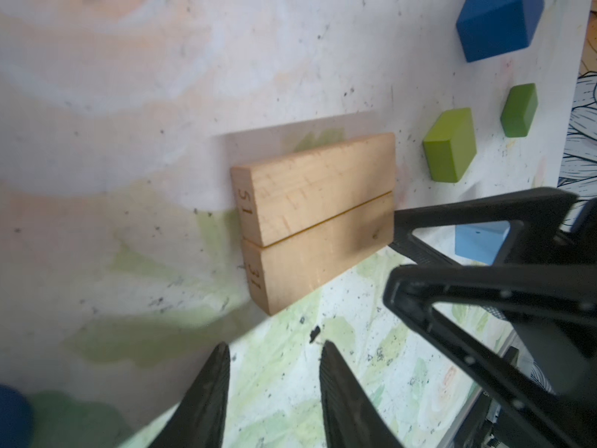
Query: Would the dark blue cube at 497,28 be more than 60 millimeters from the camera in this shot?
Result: yes
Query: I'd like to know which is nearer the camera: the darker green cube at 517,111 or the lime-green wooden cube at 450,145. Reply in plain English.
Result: Of the darker green cube at 517,111 and the lime-green wooden cube at 450,145, the one in front from the camera's view is the lime-green wooden cube.
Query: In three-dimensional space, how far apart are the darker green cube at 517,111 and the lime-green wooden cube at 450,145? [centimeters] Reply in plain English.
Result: The real-world distance between the darker green cube at 517,111 and the lime-green wooden cube at 450,145 is approximately 13.1 centimeters.
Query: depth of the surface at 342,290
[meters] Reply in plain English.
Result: In this image, the depth of the surface at 342,290 is roughly 0.136 meters.
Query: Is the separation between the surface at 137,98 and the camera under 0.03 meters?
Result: no
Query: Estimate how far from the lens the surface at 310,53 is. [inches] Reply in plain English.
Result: From the lens, the surface at 310,53 is about 3.8 inches away.
